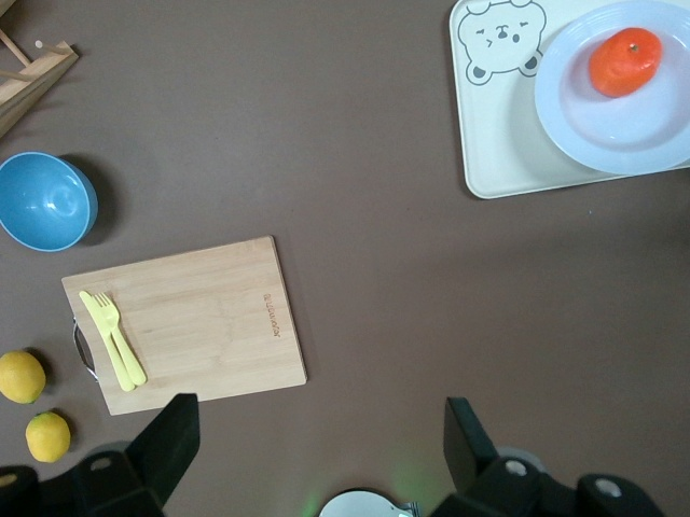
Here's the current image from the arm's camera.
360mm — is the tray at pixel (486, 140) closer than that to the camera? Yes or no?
No
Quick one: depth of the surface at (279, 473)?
708mm
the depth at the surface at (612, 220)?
601mm
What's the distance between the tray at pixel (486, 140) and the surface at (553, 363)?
361mm
